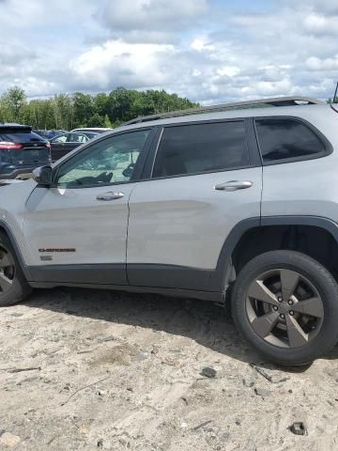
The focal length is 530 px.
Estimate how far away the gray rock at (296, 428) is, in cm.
295.4
